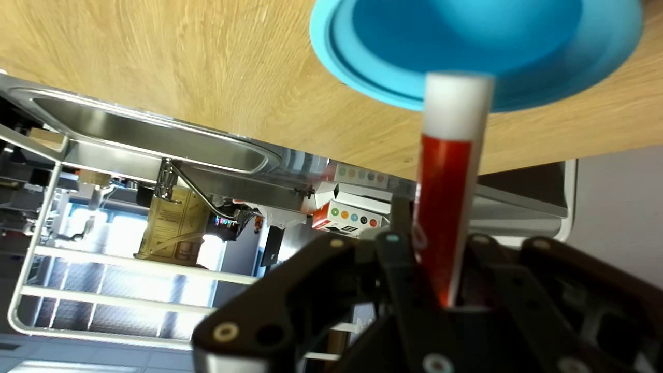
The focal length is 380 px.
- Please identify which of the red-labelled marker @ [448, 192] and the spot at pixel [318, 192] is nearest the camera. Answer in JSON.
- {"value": "red-labelled marker @ [448, 192]"}
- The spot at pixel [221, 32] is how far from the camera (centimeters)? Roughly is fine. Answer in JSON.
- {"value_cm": 29}
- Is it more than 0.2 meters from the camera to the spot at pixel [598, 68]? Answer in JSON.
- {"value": false}
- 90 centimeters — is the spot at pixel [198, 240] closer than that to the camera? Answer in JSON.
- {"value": false}
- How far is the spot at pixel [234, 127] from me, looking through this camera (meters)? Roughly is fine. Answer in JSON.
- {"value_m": 0.53}
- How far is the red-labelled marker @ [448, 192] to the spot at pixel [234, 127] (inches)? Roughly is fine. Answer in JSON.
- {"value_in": 18}
